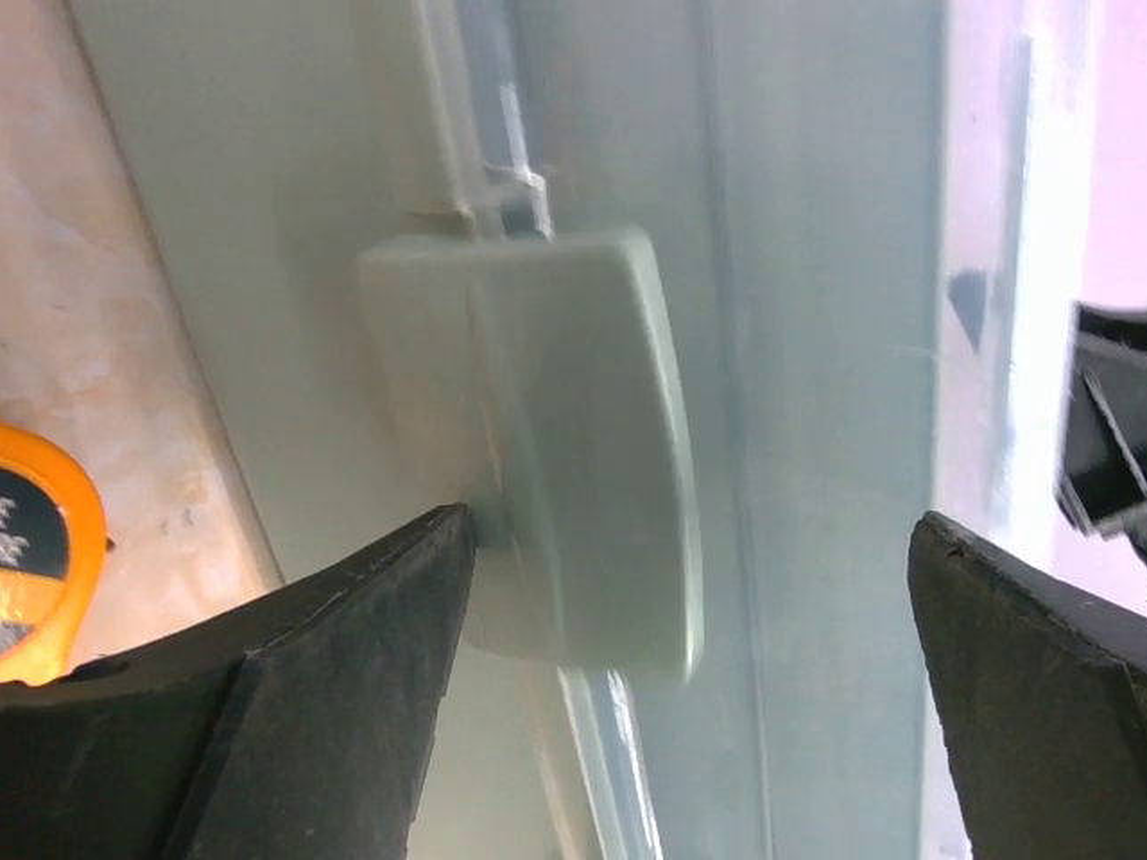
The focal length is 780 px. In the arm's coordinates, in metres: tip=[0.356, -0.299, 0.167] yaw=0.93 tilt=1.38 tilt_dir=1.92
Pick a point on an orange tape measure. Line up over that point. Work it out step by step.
Orange tape measure: at (9, 527)
Spot straight below the gripper: (135, 520)
Error right in the picture ≈ -0.041 m
Error up in the picture ≈ 0.000 m
Picture right, in the arm's axes = (cos(yaw), sin(yaw)) = (cos(0.93), sin(0.93)) = (0.598, 0.802)
Picture up, in the arm's axes = (-sin(yaw), cos(yaw)) = (-0.802, 0.598)
Move = error right · picture right + error up · picture up = -0.041 · (0.598, 0.802) + 0.000 · (-0.802, 0.598) = (-0.025, -0.033) m
Goal = tip + move = (0.356, -0.299) + (-0.025, -0.033) = (0.331, -0.332) m
Distance to move = √((-0.025)² + (-0.033)²) = 0.041 m
Lined up to begin with (within 0.02 m)? 0.041 ≥ 0.02, so no
